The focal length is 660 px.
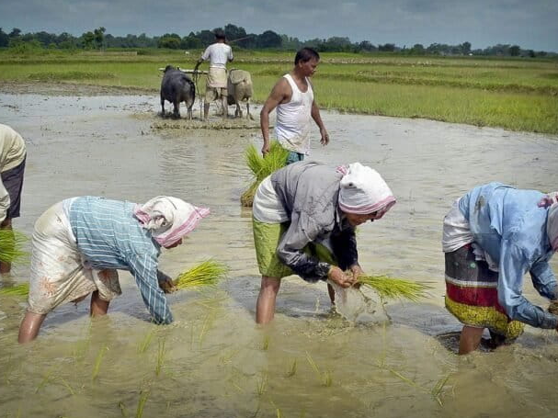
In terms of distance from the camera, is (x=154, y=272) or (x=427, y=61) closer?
(x=154, y=272)

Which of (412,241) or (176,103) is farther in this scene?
(176,103)

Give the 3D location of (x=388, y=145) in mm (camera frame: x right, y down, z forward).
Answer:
(1821, -1057, 11140)

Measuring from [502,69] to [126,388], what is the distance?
32753 mm

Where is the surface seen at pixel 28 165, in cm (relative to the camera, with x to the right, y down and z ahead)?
(-342, -59, 892)

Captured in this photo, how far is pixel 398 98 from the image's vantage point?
1815cm

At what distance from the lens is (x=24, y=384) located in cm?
326

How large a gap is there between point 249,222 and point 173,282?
8.88ft

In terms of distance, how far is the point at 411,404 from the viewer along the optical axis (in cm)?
323

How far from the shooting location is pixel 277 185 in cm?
371

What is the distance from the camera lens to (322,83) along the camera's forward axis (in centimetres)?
2343

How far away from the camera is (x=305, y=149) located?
6.09m

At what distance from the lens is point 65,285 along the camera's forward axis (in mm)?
3649

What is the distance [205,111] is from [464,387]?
10.8 m

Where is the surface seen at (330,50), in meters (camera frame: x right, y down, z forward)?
(4.65, -14.39, 60.39)

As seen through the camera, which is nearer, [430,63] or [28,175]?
[28,175]

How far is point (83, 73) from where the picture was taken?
91.8 ft

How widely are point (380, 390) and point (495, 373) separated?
668 mm

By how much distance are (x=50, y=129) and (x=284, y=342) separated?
9.87m

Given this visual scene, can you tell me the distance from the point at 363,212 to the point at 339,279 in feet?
1.59

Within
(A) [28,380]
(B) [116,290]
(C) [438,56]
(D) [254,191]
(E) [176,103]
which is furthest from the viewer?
(C) [438,56]

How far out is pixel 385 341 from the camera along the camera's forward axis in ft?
13.0

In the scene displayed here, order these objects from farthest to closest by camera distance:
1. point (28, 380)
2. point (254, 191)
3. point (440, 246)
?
point (254, 191), point (440, 246), point (28, 380)
